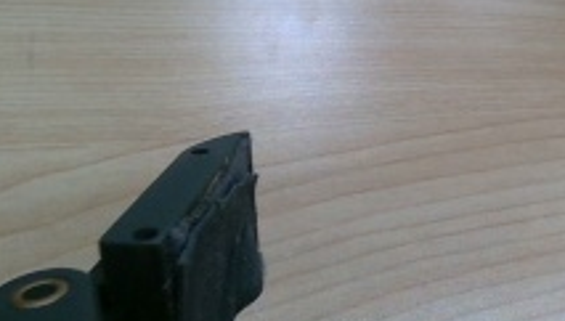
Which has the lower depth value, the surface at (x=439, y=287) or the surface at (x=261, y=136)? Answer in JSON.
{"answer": "surface at (x=439, y=287)"}
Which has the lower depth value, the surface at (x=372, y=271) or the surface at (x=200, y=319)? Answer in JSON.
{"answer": "surface at (x=200, y=319)"}
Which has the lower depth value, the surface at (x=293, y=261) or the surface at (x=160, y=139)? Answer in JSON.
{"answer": "surface at (x=293, y=261)"}
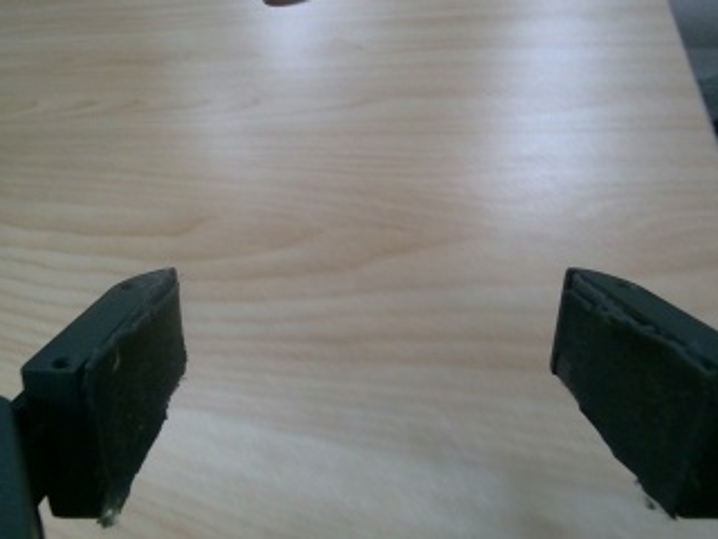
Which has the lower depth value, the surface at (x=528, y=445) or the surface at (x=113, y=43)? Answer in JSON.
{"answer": "surface at (x=528, y=445)"}
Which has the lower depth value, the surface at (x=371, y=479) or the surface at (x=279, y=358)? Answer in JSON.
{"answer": "surface at (x=371, y=479)"}
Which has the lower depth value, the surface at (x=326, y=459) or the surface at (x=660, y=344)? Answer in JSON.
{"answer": "surface at (x=660, y=344)"}
